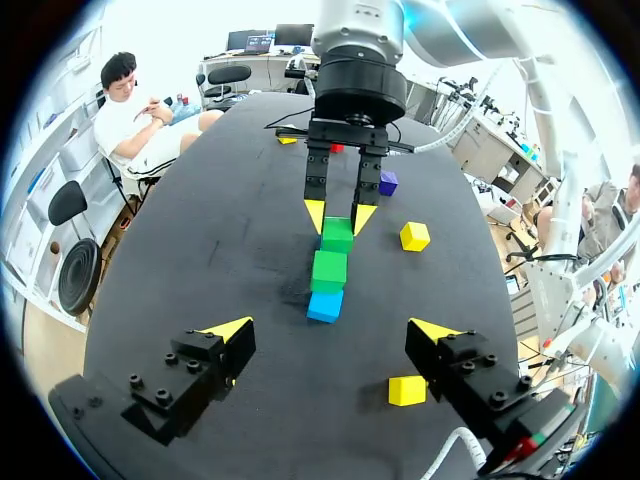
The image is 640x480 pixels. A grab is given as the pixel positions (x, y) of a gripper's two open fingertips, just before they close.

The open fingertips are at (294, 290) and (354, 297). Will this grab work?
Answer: Yes

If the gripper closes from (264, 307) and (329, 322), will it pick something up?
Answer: No

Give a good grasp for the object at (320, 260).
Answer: [[298, 288], [352, 292]]

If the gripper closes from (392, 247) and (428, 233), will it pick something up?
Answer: Yes

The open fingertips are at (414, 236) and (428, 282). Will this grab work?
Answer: No

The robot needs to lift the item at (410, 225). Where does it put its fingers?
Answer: [[400, 219], [409, 262]]

